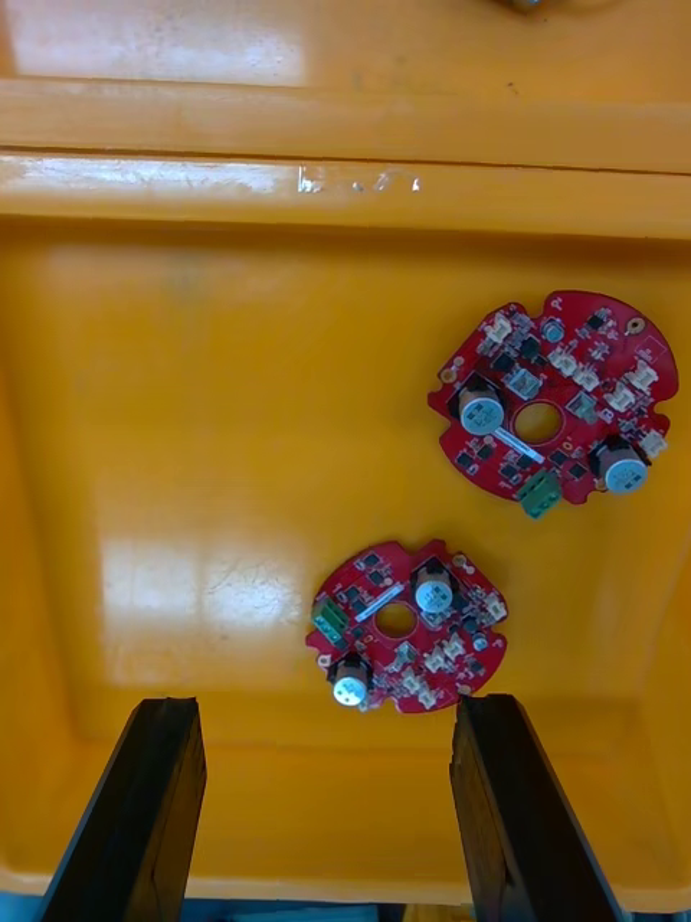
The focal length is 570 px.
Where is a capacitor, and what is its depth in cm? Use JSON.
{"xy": [475, 411], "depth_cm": 20.9}
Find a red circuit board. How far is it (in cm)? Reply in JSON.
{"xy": [366, 584], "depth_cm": 26.2}
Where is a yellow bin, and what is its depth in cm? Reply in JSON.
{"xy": [226, 303], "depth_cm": 21.8}
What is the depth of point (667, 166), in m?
0.141
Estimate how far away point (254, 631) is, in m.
0.282
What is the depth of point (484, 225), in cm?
14.7
